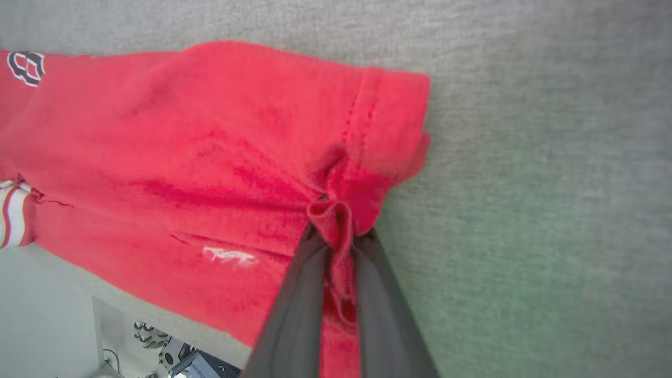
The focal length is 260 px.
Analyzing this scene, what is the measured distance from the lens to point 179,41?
116 mm

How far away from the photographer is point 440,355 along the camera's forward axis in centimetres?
9.8

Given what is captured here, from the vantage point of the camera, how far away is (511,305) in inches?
3.34

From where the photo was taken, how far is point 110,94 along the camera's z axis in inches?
5.18

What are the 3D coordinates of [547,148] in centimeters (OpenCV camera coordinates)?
(6.2, -1.1, 7.3)

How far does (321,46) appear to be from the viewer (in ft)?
0.30

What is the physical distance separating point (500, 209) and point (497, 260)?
0.02 metres

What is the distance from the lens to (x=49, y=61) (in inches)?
6.16

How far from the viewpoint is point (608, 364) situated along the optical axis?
7.7 centimetres

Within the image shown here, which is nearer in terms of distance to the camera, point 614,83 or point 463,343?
point 614,83

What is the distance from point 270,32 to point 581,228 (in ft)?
0.41

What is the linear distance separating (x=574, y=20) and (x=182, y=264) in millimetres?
192

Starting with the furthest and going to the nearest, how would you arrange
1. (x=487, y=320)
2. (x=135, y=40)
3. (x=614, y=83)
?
(x=135, y=40) > (x=487, y=320) > (x=614, y=83)

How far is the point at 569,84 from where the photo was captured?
0.07 meters

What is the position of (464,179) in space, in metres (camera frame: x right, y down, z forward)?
(0.042, -0.002, 0.083)

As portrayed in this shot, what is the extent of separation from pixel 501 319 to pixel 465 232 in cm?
3.3

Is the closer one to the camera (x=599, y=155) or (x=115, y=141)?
(x=599, y=155)

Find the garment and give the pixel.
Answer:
(210,157)
